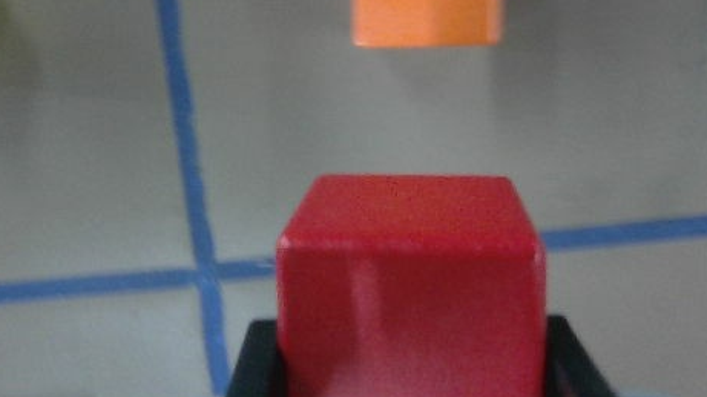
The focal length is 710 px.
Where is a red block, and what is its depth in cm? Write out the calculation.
Position in the image: (413, 275)
Opposite edges: (279, 321), (543, 321)
Size in pixels = 543 - 279 = 264 px
Physical size ≈ 5.0 cm
Depth = focal length × physical size / size in pixels = 710 × 5.0 / 264 = 13.4 cm
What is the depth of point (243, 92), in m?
0.305
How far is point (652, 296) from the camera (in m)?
0.304
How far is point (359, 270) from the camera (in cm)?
13.2
